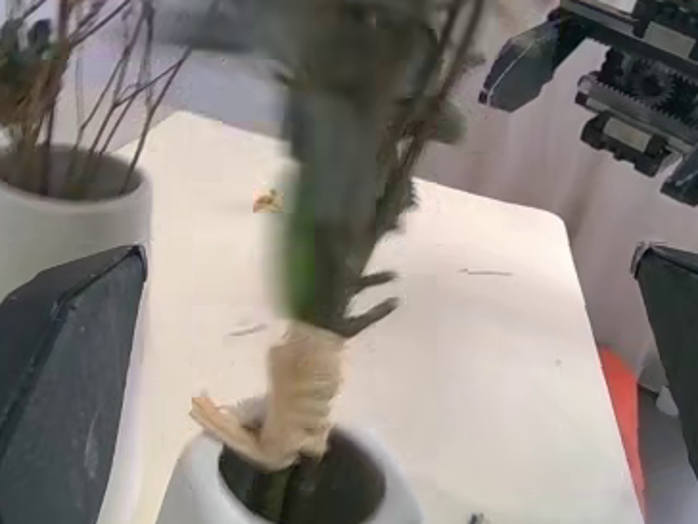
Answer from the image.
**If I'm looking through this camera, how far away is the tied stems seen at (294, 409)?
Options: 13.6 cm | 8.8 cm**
13.6 cm

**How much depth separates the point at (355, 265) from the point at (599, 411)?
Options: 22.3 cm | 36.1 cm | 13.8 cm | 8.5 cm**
36.1 cm

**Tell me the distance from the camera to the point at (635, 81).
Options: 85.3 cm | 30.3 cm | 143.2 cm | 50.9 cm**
30.3 cm

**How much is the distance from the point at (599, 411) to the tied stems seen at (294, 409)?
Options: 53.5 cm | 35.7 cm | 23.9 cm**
35.7 cm

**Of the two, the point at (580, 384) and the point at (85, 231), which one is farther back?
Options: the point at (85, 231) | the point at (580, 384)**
the point at (580, 384)

